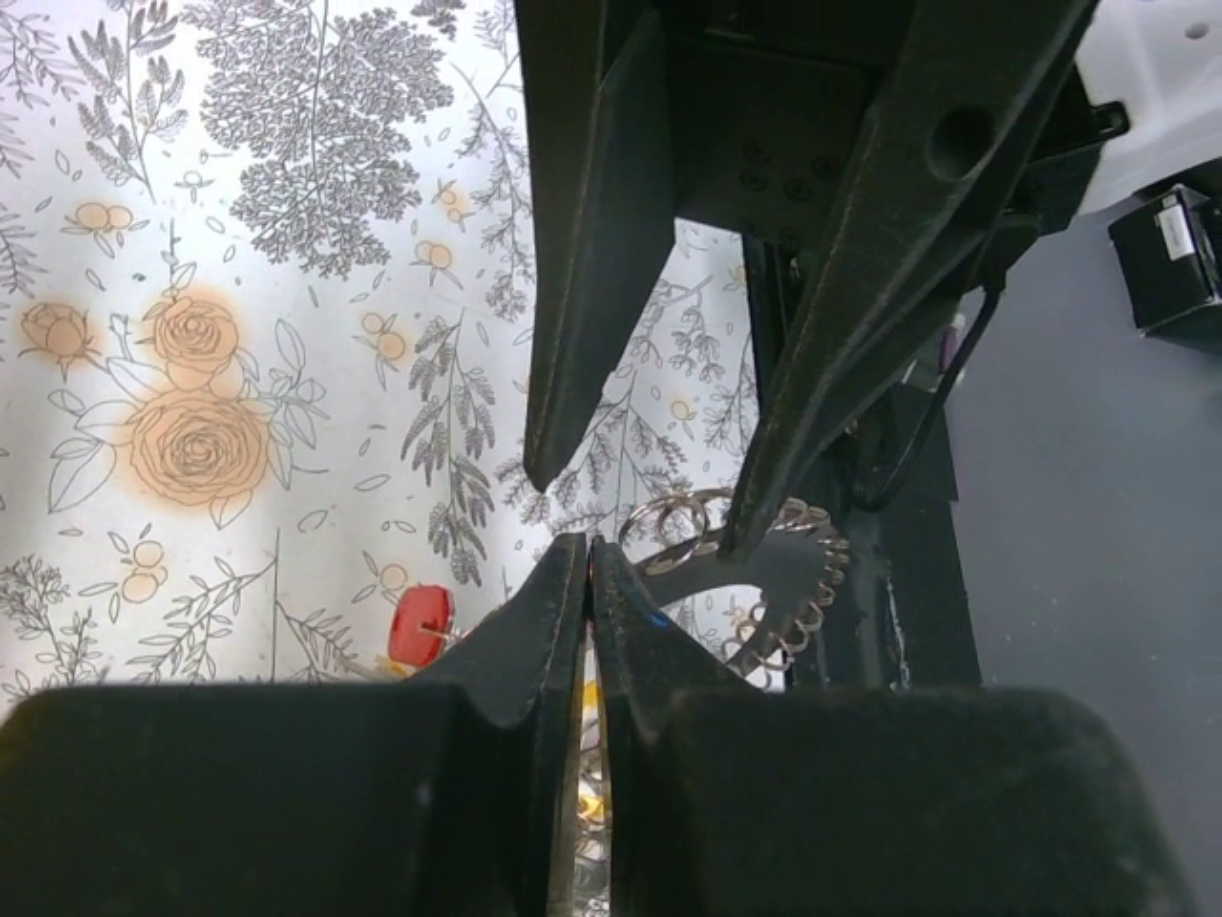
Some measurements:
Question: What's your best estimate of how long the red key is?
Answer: 1 inch.

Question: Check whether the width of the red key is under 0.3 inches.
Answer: No.

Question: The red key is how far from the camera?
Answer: 10 inches.

